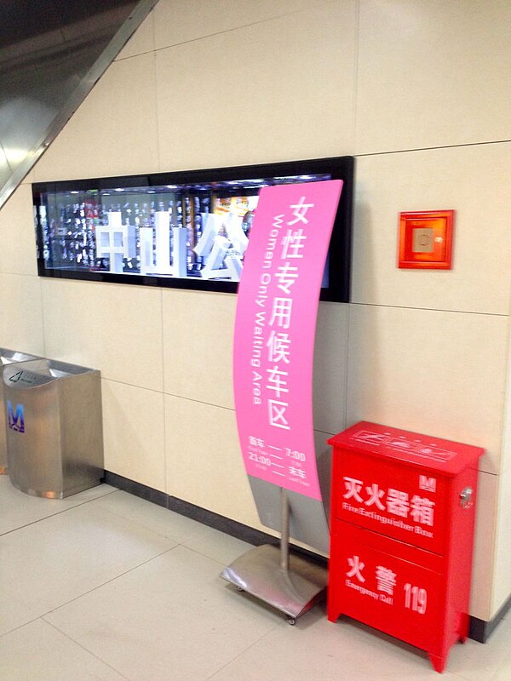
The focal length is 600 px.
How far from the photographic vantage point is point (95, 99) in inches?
129

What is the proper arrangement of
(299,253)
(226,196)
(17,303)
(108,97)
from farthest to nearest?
(17,303)
(108,97)
(226,196)
(299,253)

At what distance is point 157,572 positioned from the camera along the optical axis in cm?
267

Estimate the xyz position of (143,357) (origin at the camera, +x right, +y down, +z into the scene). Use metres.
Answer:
(-0.60, 0.09, 3.24)

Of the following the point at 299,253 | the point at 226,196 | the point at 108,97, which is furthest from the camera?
the point at 108,97

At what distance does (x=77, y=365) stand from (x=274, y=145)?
1838mm

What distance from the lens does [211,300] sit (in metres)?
2.86

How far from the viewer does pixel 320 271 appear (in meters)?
2.08

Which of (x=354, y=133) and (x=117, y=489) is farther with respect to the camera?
(x=117, y=489)

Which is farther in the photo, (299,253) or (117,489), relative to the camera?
(117,489)

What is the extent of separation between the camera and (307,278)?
211 centimetres

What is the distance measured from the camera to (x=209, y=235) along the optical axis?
279 centimetres

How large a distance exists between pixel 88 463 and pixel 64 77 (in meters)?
2.23

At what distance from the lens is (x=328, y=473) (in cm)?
254

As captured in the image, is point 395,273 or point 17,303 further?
point 17,303

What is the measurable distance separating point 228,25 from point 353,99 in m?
0.75

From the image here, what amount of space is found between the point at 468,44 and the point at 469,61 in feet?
0.18

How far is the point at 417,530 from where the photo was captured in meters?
2.03

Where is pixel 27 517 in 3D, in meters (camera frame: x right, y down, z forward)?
(-1.20, 0.93, 3.18)

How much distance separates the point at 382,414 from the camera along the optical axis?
2367 mm

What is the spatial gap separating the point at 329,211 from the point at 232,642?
1.60m

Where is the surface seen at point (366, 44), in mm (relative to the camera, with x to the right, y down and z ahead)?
(406, -1081, 2209)

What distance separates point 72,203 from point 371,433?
86.9 inches
